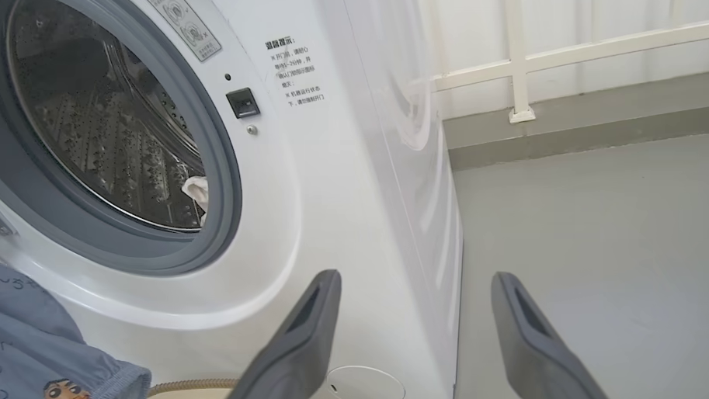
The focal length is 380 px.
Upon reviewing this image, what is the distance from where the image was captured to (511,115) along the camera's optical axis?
992 millimetres

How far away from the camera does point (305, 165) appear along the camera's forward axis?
313 mm

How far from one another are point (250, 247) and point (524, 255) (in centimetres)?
49.2

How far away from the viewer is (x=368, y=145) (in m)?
0.298

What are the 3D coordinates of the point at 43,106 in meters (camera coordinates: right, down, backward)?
(-0.389, -0.116, -0.520)

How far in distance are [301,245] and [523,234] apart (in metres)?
0.514

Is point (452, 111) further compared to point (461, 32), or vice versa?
point (452, 111)

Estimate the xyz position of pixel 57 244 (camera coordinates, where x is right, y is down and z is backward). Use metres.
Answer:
(-0.355, 0.054, -0.493)

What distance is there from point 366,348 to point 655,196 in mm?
636

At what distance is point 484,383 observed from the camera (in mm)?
494

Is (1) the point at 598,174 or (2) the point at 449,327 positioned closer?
(2) the point at 449,327

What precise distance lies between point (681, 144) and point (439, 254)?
687 mm

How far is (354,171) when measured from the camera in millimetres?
304

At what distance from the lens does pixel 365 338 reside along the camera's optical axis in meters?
0.418

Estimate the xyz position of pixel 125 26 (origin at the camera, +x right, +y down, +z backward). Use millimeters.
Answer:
(-170, -129, -308)

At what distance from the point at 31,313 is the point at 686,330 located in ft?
2.351

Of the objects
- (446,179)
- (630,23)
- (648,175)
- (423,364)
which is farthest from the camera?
(630,23)

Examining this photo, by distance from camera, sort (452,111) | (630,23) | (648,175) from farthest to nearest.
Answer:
(452,111), (630,23), (648,175)

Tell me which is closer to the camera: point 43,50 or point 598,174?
point 43,50

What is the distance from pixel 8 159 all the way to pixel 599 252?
0.834 m

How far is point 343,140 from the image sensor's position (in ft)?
0.956

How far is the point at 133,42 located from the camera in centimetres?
31.2

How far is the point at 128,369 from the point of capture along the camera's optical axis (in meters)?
0.348
